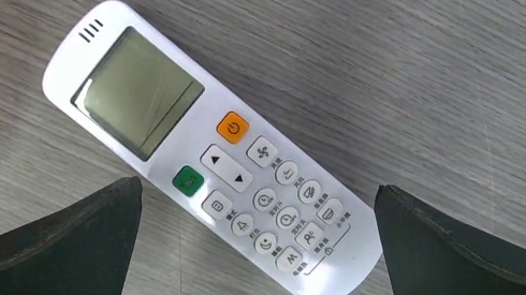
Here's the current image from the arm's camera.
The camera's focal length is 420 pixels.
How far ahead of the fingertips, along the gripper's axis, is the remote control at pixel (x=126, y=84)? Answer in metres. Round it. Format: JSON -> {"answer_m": 0.03}
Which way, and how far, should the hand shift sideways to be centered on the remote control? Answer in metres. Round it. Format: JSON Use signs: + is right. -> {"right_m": -0.05}
